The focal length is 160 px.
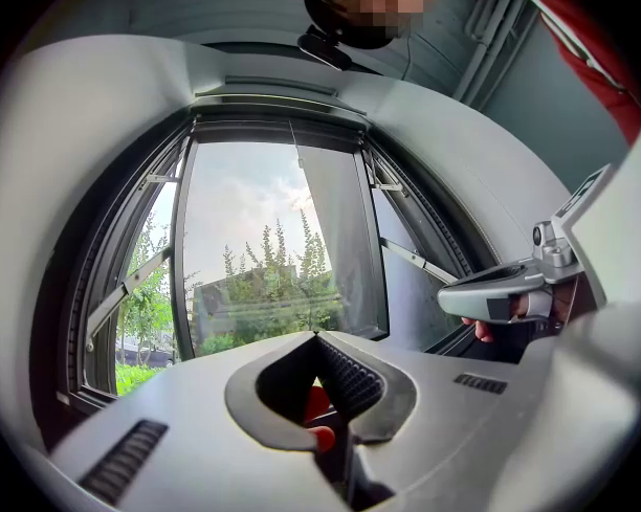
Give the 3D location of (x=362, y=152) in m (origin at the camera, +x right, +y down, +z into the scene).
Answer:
(0.181, -0.440, 0.586)

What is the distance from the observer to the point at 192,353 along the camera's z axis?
346 millimetres

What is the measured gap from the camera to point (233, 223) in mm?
440

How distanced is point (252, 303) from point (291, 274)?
0.482 ft

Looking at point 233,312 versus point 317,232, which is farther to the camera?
point 317,232

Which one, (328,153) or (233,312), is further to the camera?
(328,153)

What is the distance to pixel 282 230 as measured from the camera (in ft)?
1.618

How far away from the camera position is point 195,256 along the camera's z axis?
1.277 ft

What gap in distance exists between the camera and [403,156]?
0.435 metres

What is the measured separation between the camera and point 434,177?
0.365 m

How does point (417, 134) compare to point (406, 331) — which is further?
point (406, 331)

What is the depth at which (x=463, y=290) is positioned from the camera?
0.109 m

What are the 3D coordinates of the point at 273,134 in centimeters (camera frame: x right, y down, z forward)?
(-17.1, -44.9, 48.3)

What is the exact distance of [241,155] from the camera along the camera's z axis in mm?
465

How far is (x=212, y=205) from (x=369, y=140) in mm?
622

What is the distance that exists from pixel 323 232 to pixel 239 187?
319 millimetres

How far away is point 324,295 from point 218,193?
0.485m

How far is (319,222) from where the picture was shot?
21.30 inches

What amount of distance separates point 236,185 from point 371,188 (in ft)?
1.615

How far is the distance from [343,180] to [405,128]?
0.308m

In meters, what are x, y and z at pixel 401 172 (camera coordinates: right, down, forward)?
(0.245, -0.252, 0.412)
